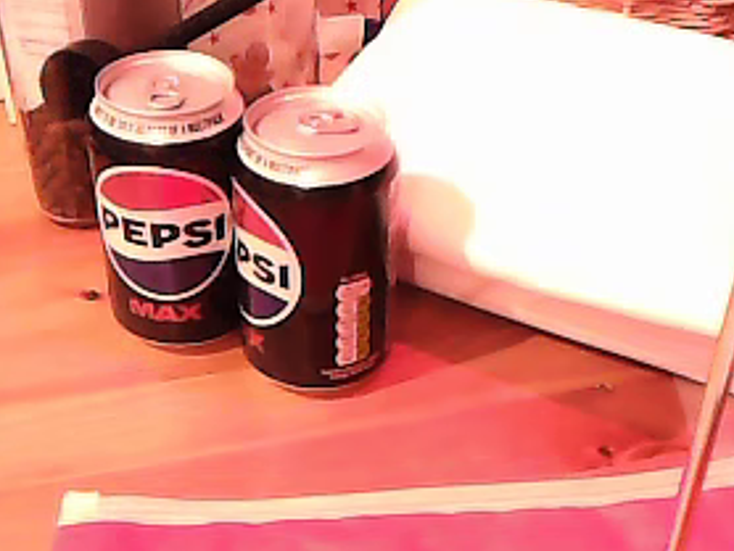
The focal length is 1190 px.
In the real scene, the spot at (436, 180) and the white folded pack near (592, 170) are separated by 7cm, point to point.
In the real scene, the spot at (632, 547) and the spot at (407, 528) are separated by 8cm, point to point.
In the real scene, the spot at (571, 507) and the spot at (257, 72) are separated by 28cm, point to point.
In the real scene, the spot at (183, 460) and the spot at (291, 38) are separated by 23cm, point to point.
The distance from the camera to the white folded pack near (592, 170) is 51cm.
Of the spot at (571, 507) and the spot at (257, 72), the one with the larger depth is the spot at (257, 72).
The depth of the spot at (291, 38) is 60cm.
